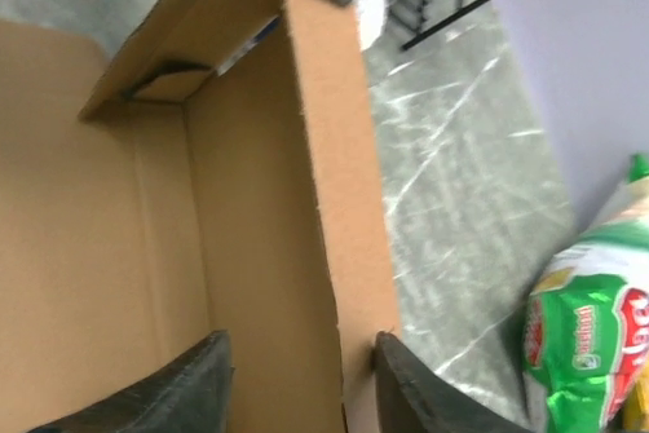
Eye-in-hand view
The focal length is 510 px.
Question: Teleop check — nudging the hand 2.6 inches forward, would it still be short of the green chip bag at column 600, row 304?
Answer: Yep

Question: Report fingertip-to-box at column 89, row 226 range. Round it.
Answer: 5 inches

Question: Is the green chip bag at column 600, row 304 located on the left relative to the gripper in this image?
Answer: Nope

